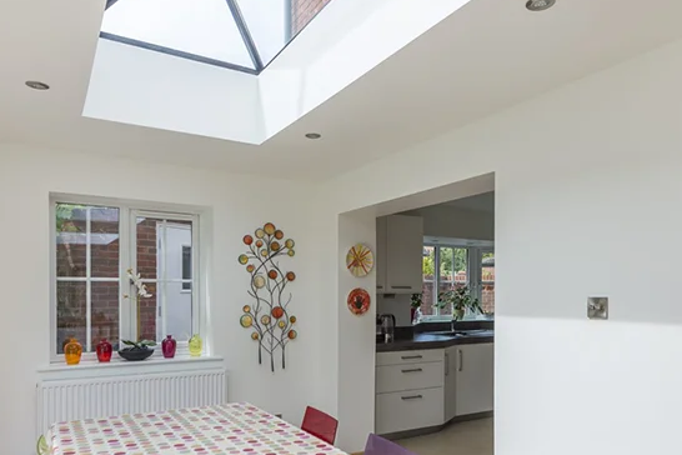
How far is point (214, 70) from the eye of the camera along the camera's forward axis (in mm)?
3396

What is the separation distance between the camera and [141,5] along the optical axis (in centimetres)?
298

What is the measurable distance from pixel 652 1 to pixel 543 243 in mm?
1068

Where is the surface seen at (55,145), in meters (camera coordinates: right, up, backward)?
(-1.81, 0.51, -3.66)

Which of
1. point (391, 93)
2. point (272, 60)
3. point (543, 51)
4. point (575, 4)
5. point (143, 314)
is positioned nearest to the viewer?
point (575, 4)

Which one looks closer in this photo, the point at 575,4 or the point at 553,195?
the point at 575,4

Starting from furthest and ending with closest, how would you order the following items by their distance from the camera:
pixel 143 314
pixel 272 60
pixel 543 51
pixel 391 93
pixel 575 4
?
pixel 143 314 → pixel 272 60 → pixel 391 93 → pixel 543 51 → pixel 575 4

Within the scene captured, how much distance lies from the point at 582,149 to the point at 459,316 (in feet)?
14.4

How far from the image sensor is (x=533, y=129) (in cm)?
263

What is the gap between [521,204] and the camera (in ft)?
8.73

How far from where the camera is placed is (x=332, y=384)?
437 cm

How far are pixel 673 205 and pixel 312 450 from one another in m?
1.60

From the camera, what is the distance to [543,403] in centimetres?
245

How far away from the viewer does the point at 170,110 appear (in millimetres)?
3269

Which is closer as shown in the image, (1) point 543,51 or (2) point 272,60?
(1) point 543,51

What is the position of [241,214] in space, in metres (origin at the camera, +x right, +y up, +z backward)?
(-0.76, 0.09, -4.35)

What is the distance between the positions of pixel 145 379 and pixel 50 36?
243cm

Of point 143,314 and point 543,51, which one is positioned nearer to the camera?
point 543,51

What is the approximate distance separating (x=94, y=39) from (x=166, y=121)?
1.08 meters

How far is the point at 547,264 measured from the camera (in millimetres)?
2491

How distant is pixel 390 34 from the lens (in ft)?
7.38

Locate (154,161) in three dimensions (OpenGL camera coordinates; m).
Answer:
(-1.31, 0.45, -4.03)

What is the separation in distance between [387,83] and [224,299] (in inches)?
92.3
